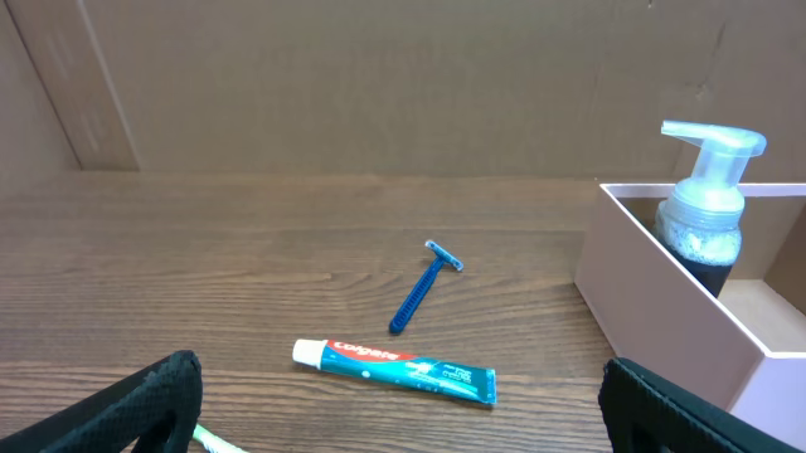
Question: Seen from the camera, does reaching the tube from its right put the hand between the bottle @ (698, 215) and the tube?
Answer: yes

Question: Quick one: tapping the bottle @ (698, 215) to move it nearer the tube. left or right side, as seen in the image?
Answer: right

